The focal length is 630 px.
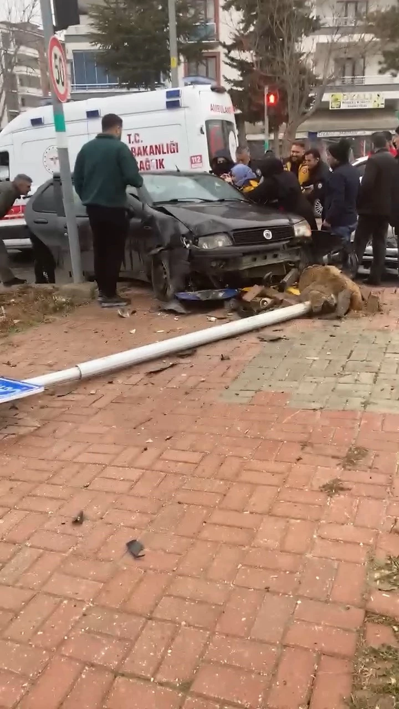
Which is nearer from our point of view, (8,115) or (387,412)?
(387,412)

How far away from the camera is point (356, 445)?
359 centimetres

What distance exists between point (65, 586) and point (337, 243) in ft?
19.8

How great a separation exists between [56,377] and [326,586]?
2.72 meters

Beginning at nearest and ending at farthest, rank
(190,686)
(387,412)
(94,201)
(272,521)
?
(190,686), (272,521), (387,412), (94,201)

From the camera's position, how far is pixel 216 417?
4.11m

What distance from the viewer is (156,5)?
29.3 metres

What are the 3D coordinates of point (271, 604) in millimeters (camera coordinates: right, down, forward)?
(274, 954, 2410)

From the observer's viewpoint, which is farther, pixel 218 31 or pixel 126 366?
pixel 218 31

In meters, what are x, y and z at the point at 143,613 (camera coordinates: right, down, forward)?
(-0.21, 0.99, 2.40)

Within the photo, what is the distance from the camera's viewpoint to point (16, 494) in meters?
3.31

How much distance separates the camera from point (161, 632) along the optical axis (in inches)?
90.5

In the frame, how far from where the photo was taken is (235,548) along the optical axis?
2.76 meters

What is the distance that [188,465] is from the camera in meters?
3.50

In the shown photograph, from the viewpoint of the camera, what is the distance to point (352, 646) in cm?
218

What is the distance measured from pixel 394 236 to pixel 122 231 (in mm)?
3773

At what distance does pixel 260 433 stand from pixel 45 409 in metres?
1.57

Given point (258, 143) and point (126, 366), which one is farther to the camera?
point (258, 143)

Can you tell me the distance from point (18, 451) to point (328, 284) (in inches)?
154

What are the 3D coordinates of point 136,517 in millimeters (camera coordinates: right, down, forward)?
(-305, 783, 3037)

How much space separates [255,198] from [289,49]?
24.3 m

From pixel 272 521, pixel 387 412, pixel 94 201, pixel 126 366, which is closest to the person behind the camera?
pixel 272 521

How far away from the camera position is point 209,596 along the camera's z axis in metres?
2.47
